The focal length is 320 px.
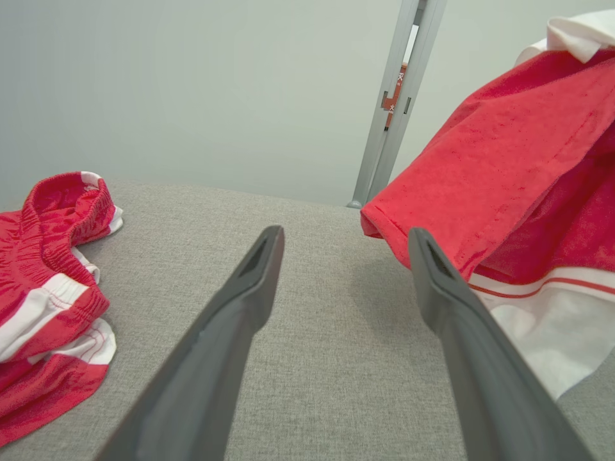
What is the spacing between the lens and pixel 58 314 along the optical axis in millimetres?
188

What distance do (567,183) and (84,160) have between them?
2.824 feet

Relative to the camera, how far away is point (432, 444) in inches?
7.35

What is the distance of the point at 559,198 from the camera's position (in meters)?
0.207

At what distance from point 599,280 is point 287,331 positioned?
8.32 inches

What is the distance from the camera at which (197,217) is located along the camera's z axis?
0.361 m

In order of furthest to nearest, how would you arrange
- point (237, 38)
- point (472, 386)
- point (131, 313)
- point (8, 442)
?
point (237, 38)
point (131, 313)
point (8, 442)
point (472, 386)

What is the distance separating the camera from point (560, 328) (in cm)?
19.1

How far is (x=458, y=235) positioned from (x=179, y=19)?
644 mm

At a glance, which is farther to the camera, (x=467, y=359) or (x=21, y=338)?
(x=21, y=338)

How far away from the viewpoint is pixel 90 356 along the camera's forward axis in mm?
199

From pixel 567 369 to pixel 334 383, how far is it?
0.506ft

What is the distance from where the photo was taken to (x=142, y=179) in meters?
0.744

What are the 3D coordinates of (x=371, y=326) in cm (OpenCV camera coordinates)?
(5.4, 7.8, 25.5)

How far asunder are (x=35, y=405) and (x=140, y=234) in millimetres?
174

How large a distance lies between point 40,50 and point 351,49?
59.5 cm

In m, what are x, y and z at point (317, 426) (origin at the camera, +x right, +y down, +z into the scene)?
(0.007, 0.118, 0.190)

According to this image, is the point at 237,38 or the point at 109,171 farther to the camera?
the point at 109,171

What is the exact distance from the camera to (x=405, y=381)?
0.219 m

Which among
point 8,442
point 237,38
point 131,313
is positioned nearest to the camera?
point 8,442

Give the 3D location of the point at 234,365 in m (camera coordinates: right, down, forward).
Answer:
(-0.015, 0.029, 0.070)

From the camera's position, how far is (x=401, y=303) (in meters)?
0.281

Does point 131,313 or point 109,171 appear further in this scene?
point 109,171
